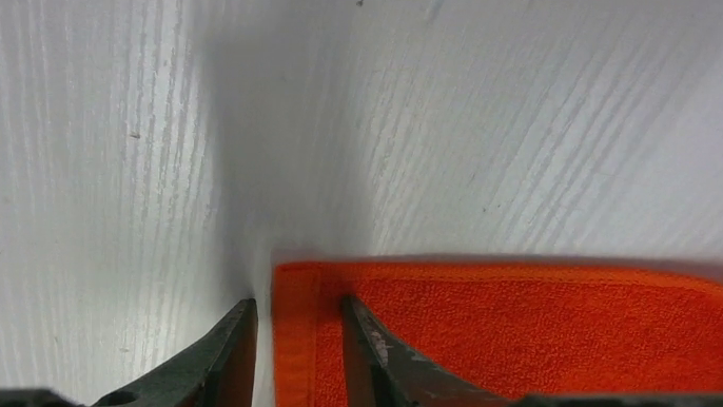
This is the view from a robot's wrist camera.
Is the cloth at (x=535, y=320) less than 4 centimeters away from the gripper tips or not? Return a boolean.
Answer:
false
